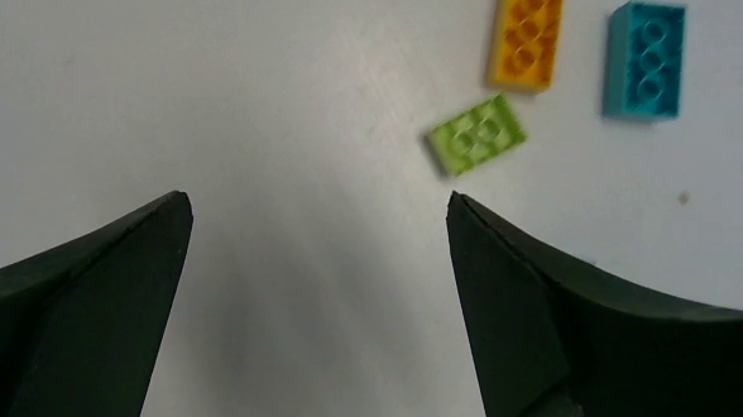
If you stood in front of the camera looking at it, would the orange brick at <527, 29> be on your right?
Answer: no
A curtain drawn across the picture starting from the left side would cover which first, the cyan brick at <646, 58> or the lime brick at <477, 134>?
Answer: the lime brick
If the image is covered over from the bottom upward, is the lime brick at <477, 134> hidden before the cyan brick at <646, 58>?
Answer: yes
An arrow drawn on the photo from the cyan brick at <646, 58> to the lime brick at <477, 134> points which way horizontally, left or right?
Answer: left
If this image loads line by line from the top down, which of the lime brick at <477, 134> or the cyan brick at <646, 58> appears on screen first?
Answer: the cyan brick
